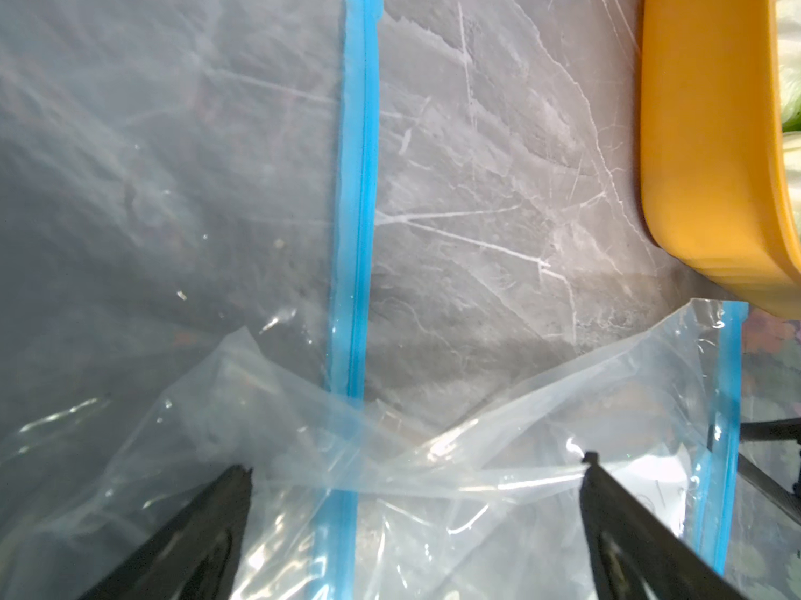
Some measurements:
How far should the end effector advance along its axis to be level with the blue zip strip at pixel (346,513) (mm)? Depth-wise, along the approach, the blue zip strip at pixel (346,513) lies in front of the fingers by 8 mm.
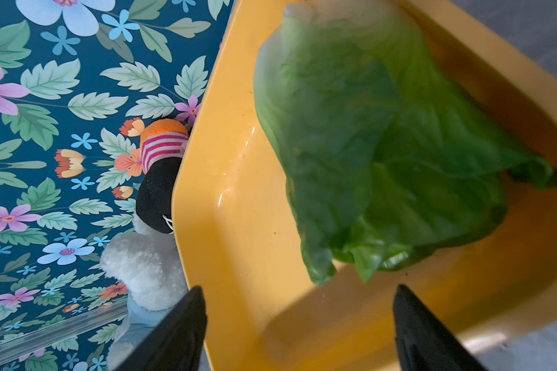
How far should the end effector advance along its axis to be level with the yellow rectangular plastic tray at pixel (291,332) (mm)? Depth-wise, along the approach, the yellow rectangular plastic tray at pixel (291,332) lies in front of the fingers by 104 mm.
